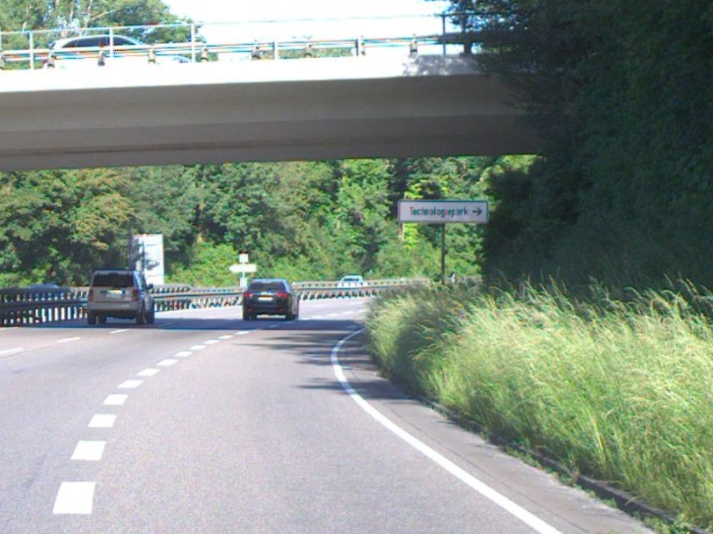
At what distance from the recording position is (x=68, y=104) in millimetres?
78747

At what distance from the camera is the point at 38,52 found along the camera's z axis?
256 feet

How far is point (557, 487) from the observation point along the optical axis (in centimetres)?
2240

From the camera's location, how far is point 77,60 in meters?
76.3

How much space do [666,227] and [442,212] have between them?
19.9 m

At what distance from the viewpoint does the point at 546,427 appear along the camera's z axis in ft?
90.3

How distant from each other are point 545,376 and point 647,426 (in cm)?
540

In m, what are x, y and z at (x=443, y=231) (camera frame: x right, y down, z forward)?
(1.92, -0.79, 67.05)

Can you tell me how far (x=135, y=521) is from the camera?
1861 cm

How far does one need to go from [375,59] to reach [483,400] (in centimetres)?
4302

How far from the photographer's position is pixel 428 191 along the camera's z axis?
220ft

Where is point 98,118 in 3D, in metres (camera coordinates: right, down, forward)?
(-6.77, -3.88, 78.81)

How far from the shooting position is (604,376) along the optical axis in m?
25.1

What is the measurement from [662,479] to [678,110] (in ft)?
102

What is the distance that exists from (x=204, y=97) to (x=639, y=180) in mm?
21266

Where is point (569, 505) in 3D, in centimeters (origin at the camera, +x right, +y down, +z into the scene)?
(143, 159, 2028)

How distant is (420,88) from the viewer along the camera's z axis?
77.5 m

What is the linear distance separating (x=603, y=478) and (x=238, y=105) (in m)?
55.2
